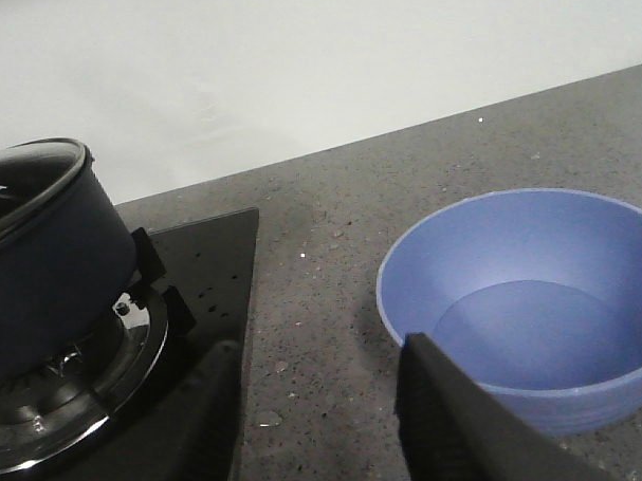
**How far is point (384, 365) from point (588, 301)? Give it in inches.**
5.0 in.

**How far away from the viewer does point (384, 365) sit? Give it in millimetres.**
334 mm.

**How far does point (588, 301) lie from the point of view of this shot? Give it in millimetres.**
303 mm.

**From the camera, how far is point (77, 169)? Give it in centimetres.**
32.0 cm.

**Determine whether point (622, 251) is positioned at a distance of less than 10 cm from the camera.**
No.

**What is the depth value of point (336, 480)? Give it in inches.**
11.0 in.

